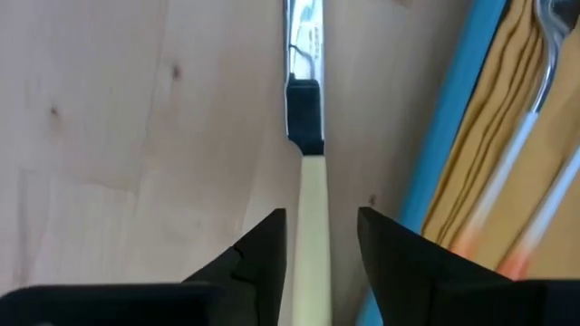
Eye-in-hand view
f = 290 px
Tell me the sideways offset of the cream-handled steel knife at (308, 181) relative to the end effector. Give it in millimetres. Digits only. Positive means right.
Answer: -3
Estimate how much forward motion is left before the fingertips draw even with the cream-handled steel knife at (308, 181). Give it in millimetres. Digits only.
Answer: 20
